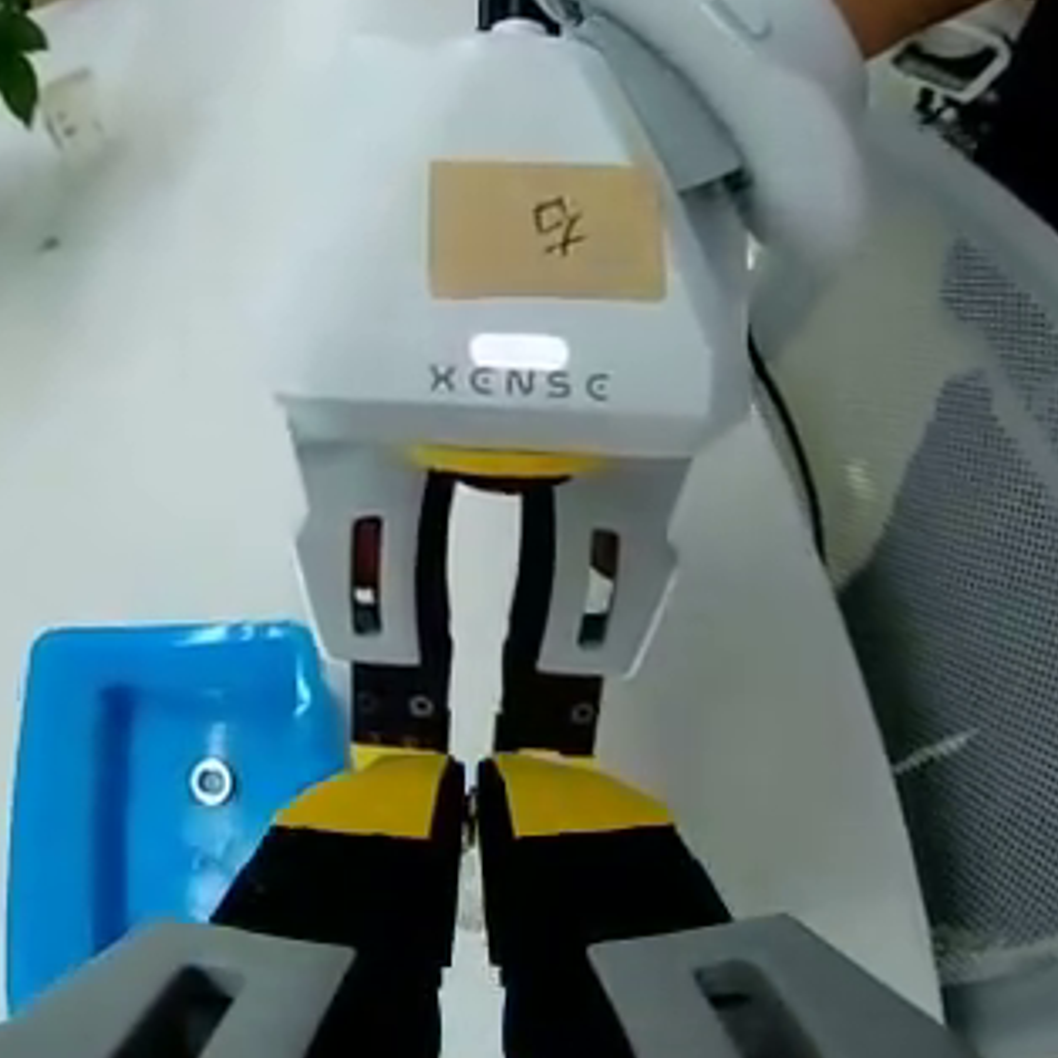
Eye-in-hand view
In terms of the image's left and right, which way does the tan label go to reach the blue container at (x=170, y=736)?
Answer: left
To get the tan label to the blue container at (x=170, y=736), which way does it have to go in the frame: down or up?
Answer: down
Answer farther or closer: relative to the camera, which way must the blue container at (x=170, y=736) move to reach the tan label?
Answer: closer
